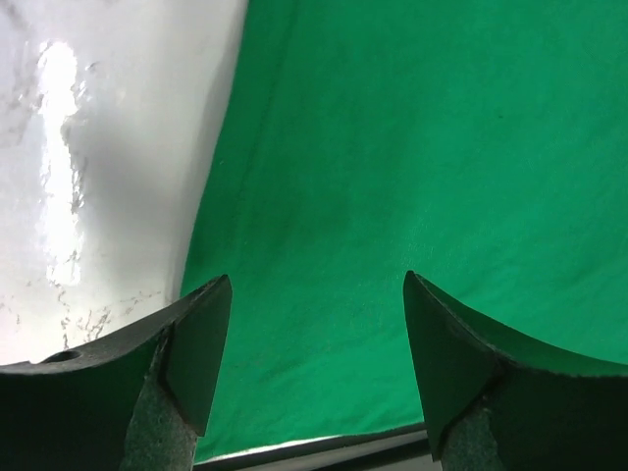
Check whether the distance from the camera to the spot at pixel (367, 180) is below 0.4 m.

yes

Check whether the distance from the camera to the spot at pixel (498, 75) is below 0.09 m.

no

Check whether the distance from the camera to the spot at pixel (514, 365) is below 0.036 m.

no

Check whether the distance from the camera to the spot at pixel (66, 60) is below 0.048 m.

no

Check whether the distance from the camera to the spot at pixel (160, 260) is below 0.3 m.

yes

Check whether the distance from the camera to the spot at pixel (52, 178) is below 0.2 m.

yes

